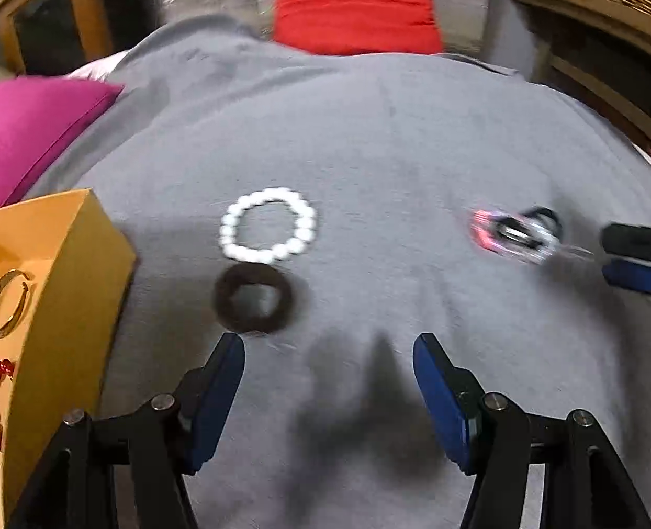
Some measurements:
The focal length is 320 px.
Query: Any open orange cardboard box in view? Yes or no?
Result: yes
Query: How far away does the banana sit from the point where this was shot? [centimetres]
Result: The camera can't see the banana from here.
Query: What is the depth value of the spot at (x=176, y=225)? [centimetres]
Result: It's about 21.5 cm away.
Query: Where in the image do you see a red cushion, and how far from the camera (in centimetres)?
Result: (x=353, y=6), 55.5 cm
